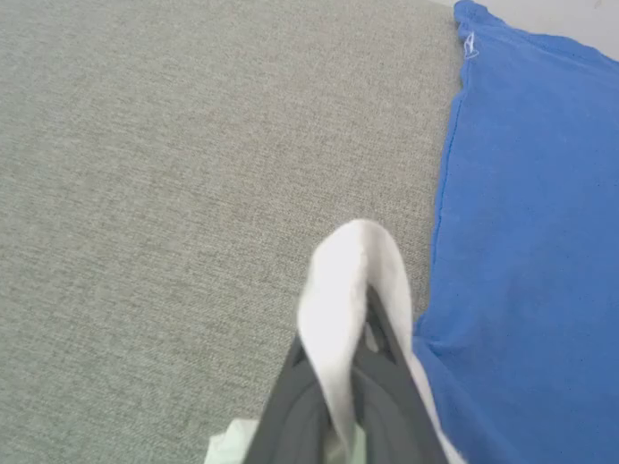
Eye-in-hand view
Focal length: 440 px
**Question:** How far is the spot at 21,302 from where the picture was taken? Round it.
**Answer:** Approx. 0.16m

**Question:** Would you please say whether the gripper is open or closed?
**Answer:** Closed, pinching something white

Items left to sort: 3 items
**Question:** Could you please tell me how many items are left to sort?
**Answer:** 3 items

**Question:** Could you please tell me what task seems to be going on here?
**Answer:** Handling pieces of cloth

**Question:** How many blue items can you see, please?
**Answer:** There is one blue item.

